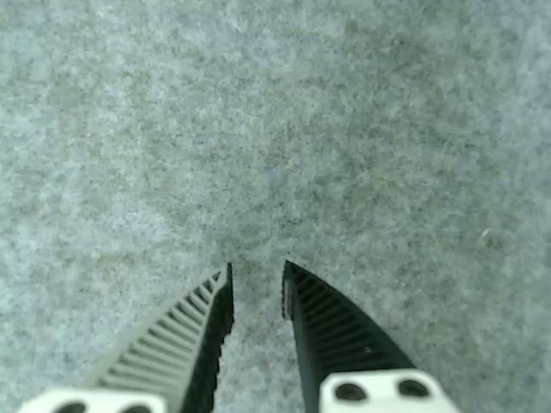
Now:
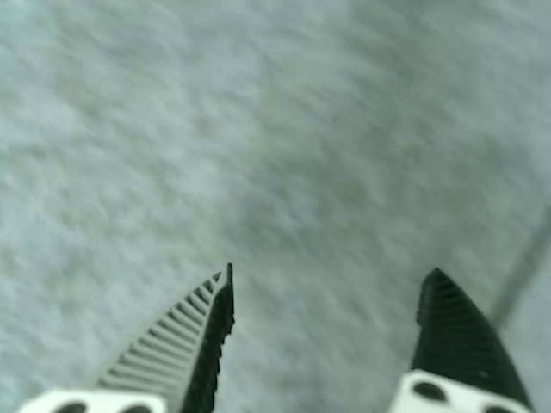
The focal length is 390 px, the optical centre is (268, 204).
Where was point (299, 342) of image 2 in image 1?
out of view
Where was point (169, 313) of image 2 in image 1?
on the gripper
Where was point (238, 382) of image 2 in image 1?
out of view
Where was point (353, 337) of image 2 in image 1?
out of view
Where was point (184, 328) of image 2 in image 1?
on the gripper
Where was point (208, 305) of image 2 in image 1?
on the gripper
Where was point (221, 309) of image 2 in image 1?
on the gripper
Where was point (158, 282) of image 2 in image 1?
hidden
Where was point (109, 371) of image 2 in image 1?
on the gripper
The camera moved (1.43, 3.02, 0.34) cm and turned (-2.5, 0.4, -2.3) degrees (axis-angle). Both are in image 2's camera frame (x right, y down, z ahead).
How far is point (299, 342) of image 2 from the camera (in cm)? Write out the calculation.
Match in image 1: out of view, so can't triangulate
Depth by eye ≈ 14.5 cm
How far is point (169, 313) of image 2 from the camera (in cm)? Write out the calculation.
Match in image 1: it moves with the camera, so can't triangulate
Depth by eye ≈ 10.0 cm
